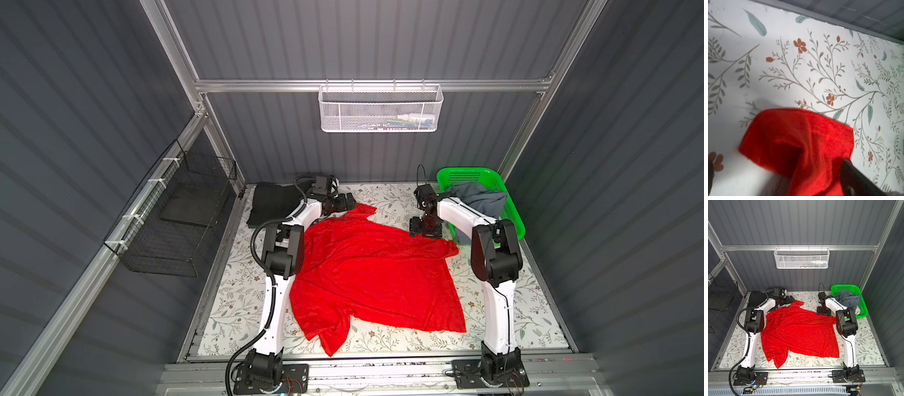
From the lens, the surface at column 861, row 2 is about 23.4 centimetres away.
The estimated depth of the surface at column 896, row 146 from the camera is 27.8 centimetres.
Seen from the camera, the surface at column 802, row 98 lies at a depth of 15.3 centimetres.
The camera is separated from the surface at column 872, row 47 by 28.1 centimetres.
A straight line from the surface at column 795, row 45 to the surface at column 802, row 98 would be 6.1 centimetres long.
Of the surface at column 739, row 100 and the surface at column 795, row 45, the lower depth value goes to the surface at column 739, row 100.
